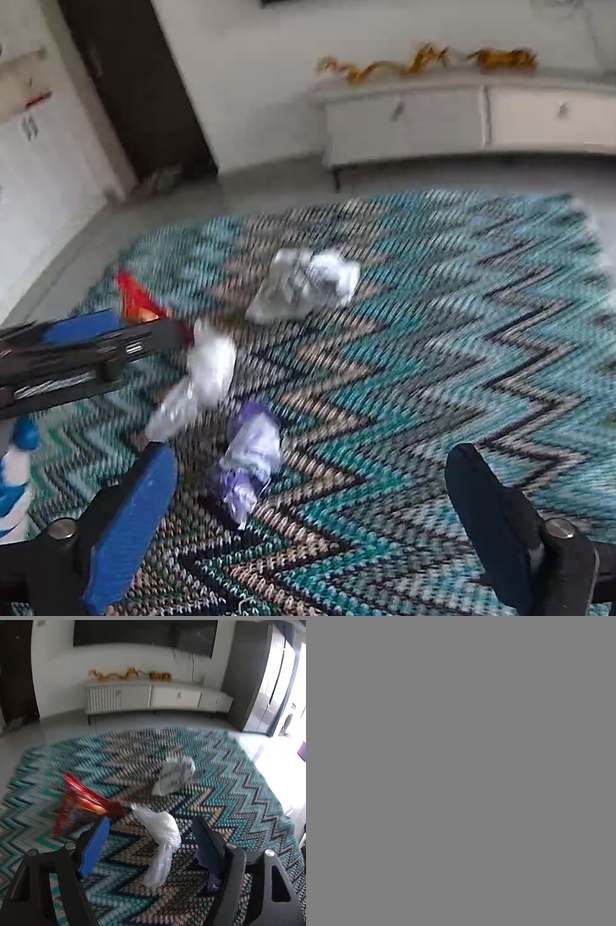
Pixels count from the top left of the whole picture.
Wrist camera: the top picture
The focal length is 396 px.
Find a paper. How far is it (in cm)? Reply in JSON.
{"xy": [308, 280], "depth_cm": 29.0}
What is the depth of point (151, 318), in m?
0.315
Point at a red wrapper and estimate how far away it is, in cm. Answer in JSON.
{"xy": [138, 296], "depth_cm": 31.5}
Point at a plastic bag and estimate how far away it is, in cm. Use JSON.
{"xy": [205, 375], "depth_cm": 26.6}
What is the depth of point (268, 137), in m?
1.633
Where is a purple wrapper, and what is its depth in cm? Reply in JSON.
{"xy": [249, 454], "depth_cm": 21.1}
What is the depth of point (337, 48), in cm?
125.7
